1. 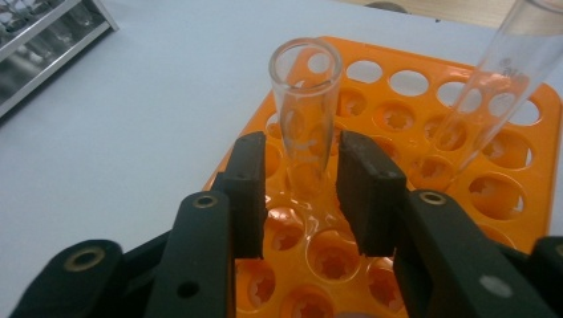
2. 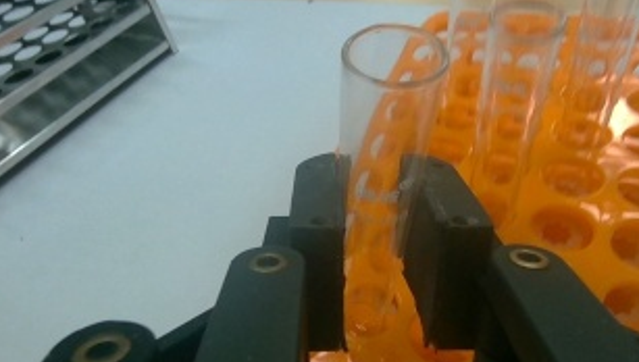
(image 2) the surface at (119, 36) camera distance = 34.4 centimetres
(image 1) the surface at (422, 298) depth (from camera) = 6.2 centimetres
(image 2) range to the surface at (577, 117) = 16.3 centimetres
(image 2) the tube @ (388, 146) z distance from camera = 7.6 centimetres
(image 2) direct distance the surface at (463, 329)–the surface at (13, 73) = 31.8 centimetres
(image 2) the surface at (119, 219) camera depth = 24.8 centimetres
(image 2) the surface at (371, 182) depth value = 8.1 centimetres
